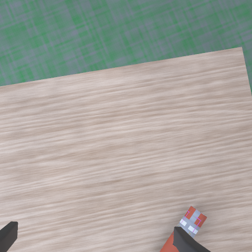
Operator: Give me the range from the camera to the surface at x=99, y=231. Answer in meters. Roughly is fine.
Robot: roughly 0.30 m
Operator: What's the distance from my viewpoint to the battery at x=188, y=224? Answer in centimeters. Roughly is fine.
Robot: roughly 29 cm
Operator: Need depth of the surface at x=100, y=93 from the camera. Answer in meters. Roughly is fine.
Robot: roughly 0.31 m
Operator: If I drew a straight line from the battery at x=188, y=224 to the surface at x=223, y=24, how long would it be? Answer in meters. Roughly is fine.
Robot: roughly 0.20 m
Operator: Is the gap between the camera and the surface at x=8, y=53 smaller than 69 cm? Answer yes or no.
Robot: yes
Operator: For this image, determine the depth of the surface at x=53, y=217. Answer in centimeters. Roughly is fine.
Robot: roughly 30 cm
